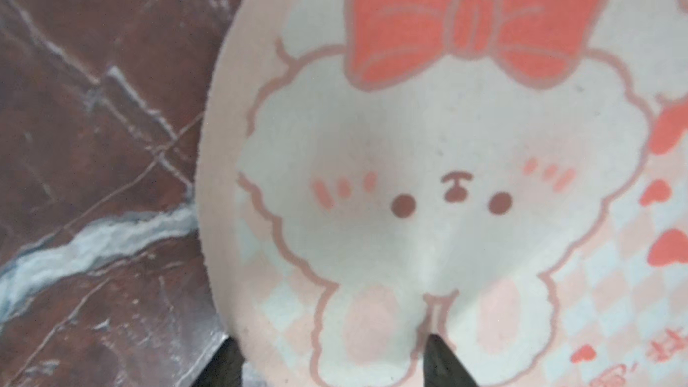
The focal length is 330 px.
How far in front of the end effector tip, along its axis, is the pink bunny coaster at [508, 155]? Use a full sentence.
Along the tool axis, the pink bunny coaster sits beyond the tool tip by 0.9 cm.
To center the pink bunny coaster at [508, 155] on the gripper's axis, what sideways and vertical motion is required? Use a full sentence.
The sideways and vertical offset from the gripper's axis to the pink bunny coaster at [508, 155] is 4.2 cm right and 5.4 cm up.
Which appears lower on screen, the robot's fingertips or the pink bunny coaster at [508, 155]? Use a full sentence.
In the image, the robot's fingertips appear lower than the pink bunny coaster at [508, 155].
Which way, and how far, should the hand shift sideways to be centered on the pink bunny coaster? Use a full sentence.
The TCP must translate sideways to align with the pink bunny coaster, by 4.2 cm right.
